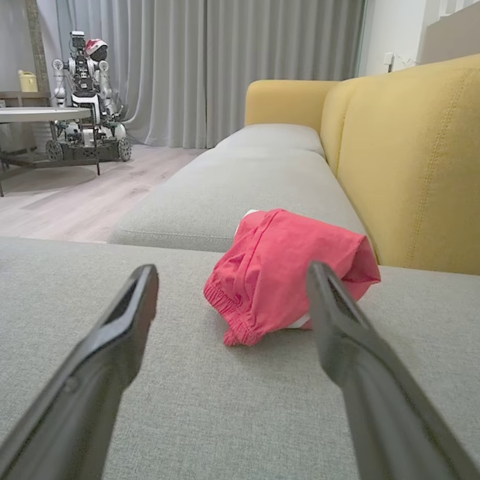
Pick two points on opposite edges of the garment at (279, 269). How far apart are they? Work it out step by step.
True span ~ 15.7 cm
Edge pixels: (203, 292), (369, 243)
Apparent span = sqrt((369 - 203)**2 + (292 - 243)**2) = 173 px
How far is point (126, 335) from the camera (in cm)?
8.3
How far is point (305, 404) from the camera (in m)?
0.284
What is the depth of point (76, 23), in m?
3.696
